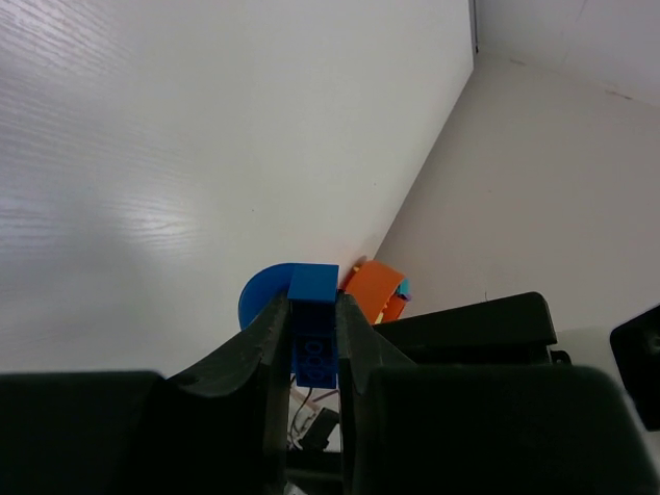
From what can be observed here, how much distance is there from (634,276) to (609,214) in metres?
0.133

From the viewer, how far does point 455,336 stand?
0.173 meters

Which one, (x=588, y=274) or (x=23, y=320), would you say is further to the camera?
(x=588, y=274)

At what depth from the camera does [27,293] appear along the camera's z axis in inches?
8.75

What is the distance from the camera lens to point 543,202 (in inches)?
34.11

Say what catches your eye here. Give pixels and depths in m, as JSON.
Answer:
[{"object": "blue brick", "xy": [313, 337], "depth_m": 0.136}]

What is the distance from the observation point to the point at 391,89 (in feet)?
1.725

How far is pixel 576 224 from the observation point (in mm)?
846

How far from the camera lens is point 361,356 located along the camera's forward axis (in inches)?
3.32

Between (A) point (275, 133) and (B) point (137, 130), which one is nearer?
(B) point (137, 130)

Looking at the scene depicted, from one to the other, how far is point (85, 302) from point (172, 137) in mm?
119

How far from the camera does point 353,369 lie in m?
0.077

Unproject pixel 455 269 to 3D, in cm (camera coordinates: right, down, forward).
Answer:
(28.9, 5.2, 93.8)

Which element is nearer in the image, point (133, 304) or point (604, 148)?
point (133, 304)

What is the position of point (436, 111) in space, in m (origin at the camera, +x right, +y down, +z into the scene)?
(0.201, -0.256, 0.767)

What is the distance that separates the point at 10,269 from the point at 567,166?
939 millimetres

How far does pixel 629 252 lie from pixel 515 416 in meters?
0.980

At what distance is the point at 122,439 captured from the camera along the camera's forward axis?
0.032 meters
